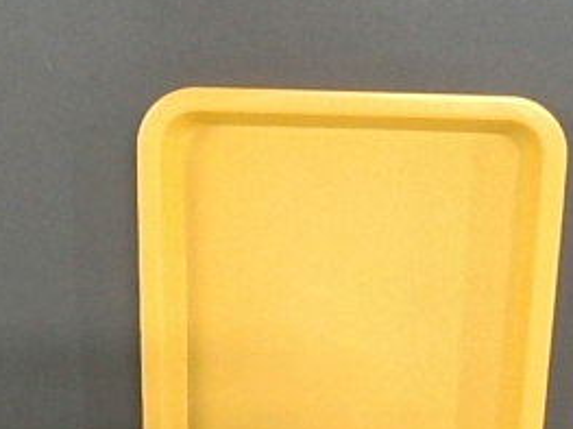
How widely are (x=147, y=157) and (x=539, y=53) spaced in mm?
252

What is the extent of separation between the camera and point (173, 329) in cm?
55.5

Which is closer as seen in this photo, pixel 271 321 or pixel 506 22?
pixel 506 22

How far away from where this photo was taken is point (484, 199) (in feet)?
1.785

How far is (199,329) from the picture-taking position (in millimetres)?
569

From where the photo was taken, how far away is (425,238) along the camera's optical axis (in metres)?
0.550

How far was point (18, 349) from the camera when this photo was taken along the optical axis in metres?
0.584

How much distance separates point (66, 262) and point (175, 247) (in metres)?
0.080

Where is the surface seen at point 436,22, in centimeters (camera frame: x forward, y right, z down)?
(53.3, 9.4, -11.8)

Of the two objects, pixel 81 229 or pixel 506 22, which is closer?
pixel 506 22

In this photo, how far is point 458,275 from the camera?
0.551 metres

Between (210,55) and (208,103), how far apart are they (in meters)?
0.039

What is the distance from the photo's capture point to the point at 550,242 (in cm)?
51.9

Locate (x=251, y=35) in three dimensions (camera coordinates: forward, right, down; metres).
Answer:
(0.543, -0.022, -0.111)

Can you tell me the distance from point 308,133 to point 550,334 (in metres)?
0.200

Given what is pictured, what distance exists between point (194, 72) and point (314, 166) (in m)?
0.097

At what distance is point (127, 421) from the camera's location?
58.5 cm

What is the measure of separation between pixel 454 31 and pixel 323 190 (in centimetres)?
12.8

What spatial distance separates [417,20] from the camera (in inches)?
21.03

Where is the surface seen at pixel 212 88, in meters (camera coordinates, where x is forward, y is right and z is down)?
(0.550, -0.047, -0.080)
